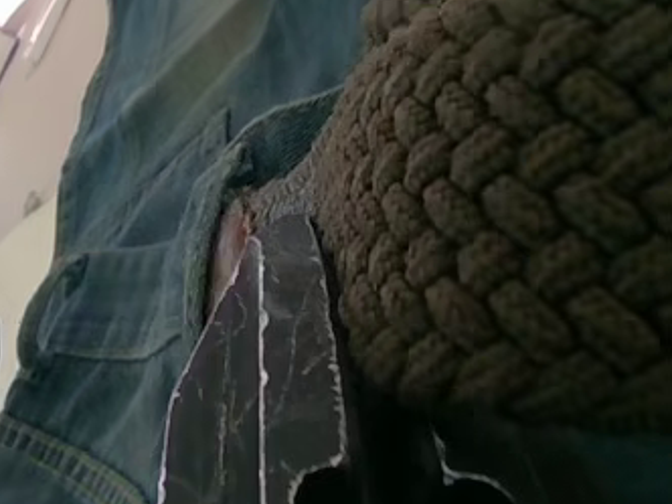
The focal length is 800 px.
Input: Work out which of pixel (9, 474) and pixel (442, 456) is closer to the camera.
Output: pixel (442, 456)
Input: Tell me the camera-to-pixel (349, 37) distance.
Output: 24.1 centimeters
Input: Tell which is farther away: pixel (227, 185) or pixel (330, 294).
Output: pixel (227, 185)
